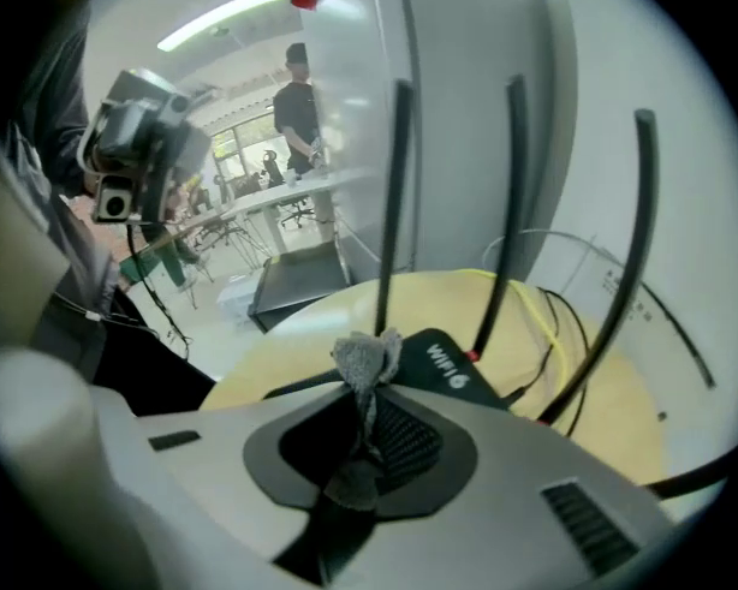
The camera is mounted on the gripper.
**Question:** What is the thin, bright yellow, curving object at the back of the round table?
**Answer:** A cable

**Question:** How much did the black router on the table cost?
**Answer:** I can't tell what the router cost from a photo.

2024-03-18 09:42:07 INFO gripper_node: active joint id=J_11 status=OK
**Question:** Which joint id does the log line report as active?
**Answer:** The log line reports J_11 as the active joint id.

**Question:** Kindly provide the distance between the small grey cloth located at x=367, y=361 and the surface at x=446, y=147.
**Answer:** It comes to 32.8 cm.

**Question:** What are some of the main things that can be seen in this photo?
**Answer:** There is a router with antennas, a round table, a gripper holding a bit of grey cloth, a person in dark clothes, desks, chairs and a window.

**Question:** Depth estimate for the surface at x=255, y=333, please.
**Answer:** About 116.6 cm from the camera.

